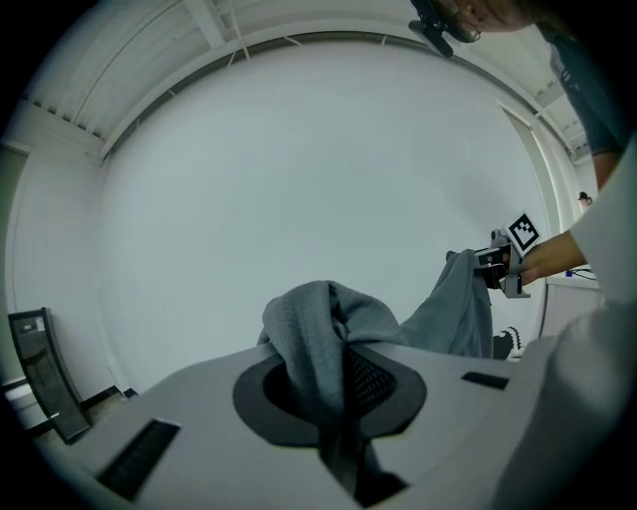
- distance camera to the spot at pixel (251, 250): 20.5 in
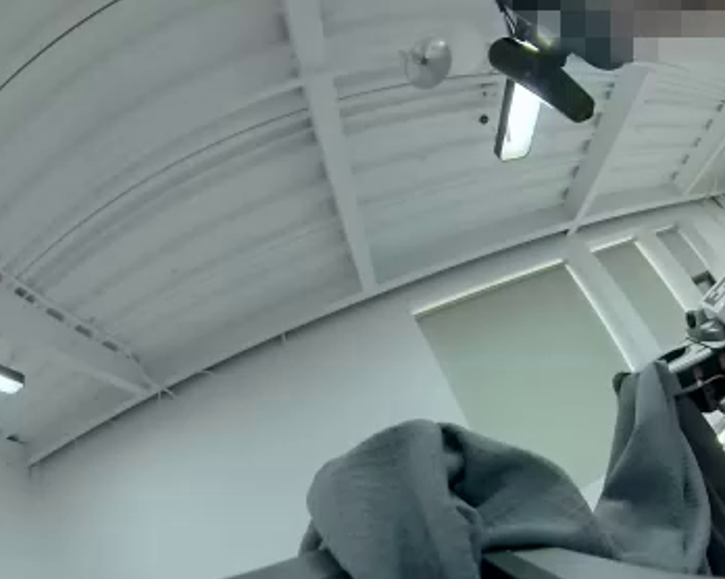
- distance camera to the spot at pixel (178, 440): 83.1 in
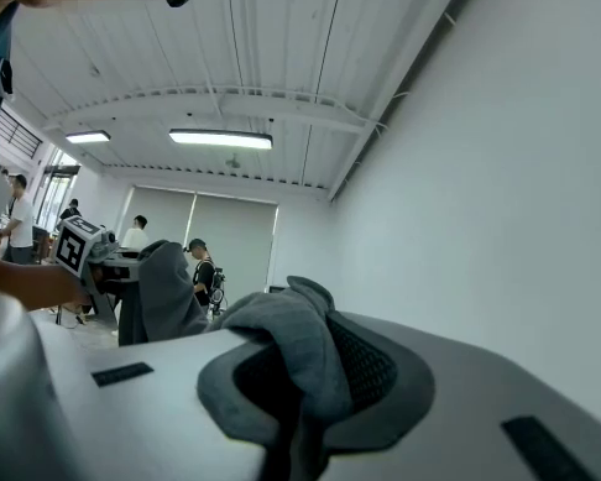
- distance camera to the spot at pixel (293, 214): 133.1 in
